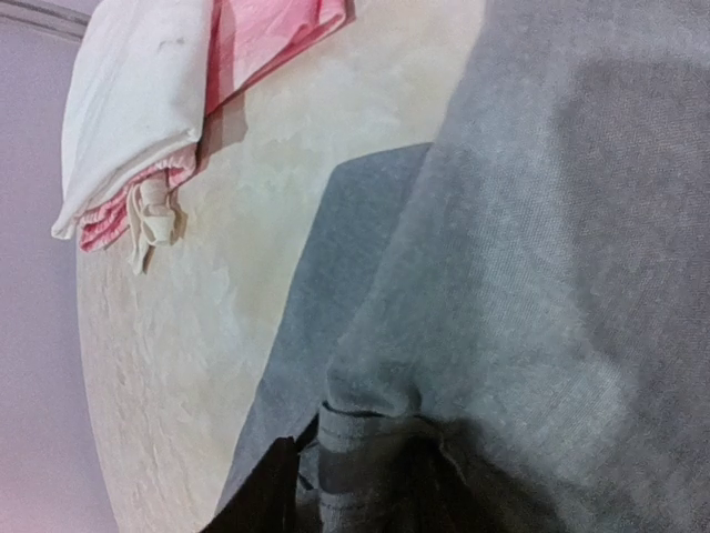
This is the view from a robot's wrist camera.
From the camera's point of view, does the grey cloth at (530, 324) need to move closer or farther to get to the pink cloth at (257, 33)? Farther.
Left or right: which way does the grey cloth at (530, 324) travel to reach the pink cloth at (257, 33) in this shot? Left.
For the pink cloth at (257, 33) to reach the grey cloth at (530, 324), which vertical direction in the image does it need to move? Down.
